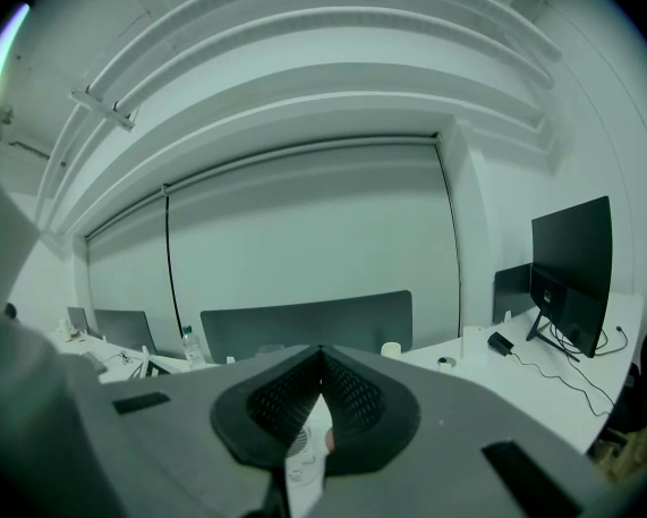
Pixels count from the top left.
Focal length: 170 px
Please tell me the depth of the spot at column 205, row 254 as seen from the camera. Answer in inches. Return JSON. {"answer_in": 34}
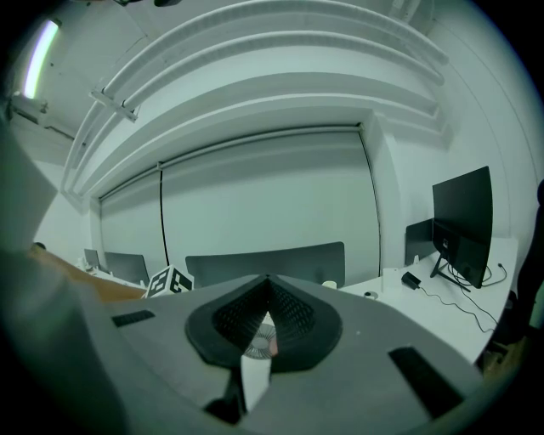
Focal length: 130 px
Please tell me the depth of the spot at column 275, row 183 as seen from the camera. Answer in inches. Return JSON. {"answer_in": 33}
